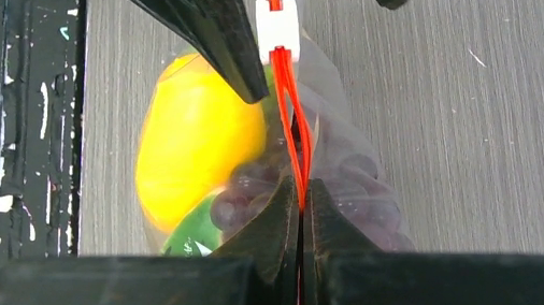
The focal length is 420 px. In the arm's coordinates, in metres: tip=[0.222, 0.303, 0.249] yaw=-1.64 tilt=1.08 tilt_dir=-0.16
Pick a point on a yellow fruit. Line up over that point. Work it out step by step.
Yellow fruit: pixel (200, 132)
Going straight down, the gripper lands at: (264, 206)
Error right in the image ≈ -0.042 m
Error up in the image ≈ 0.030 m
Image right, in the arm's axes = (cos(yaw), sin(yaw)) = (cos(-1.64), sin(-1.64)) = (-0.069, -0.998)
Image up, in the arm's axes = (-sin(yaw), cos(yaw)) = (0.998, -0.069)
Move = error right × image right + error up × image up = -0.042 × (-0.069, -0.998) + 0.030 × (0.998, -0.069) = (0.033, 0.040) m
New position = tip + move = (0.222, 0.303) + (0.033, 0.040) = (0.255, 0.343) m
Length of the move = √(0.033² + 0.040²) = 0.052 m
Lined up already (within 0.02 m)? 0.052 ≥ 0.02, so no
